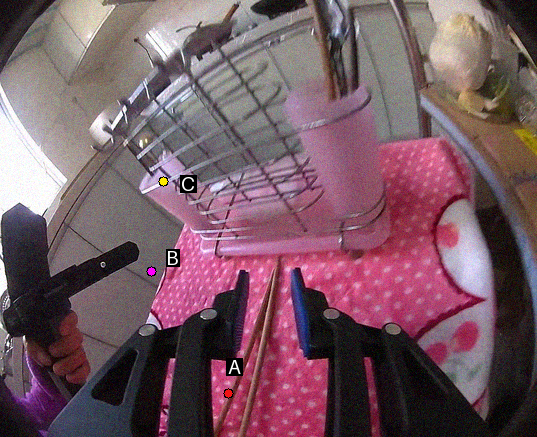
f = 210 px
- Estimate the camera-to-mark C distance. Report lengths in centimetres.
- 20.7 cm
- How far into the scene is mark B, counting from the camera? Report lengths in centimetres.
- 86.2 cm
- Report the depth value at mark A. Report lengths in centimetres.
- 17.6 cm
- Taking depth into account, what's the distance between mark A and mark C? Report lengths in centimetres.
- 25.7 cm
